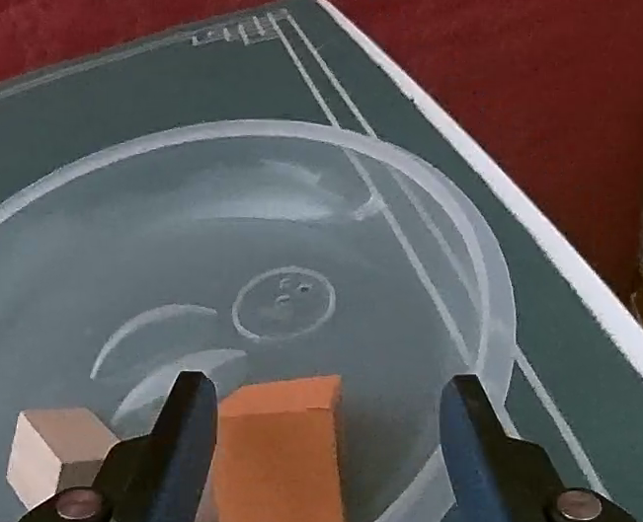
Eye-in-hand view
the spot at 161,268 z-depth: 0.245 m
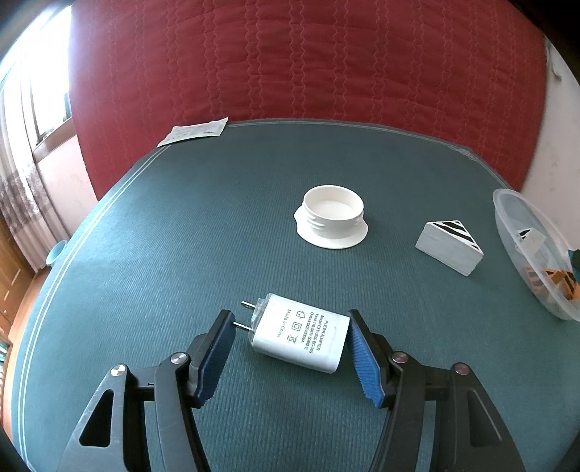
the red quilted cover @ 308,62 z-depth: 0.367 m
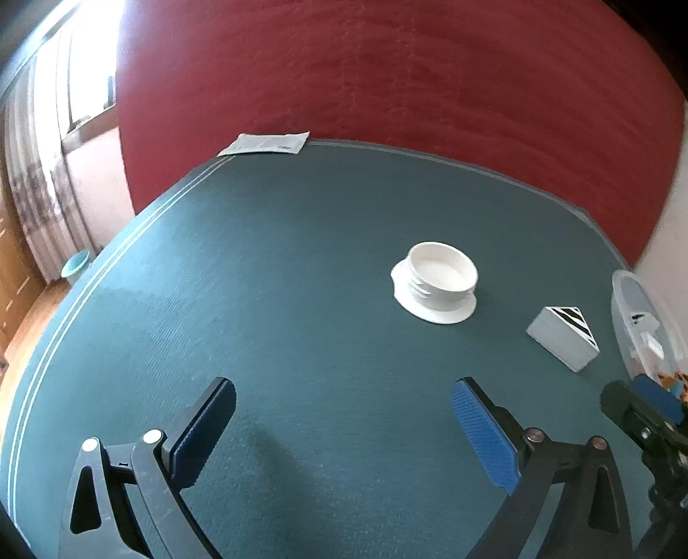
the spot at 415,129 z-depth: 0.425 m
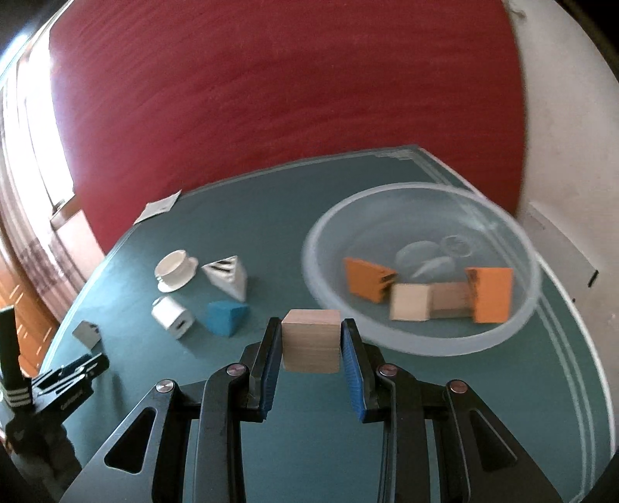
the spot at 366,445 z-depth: 0.111 m
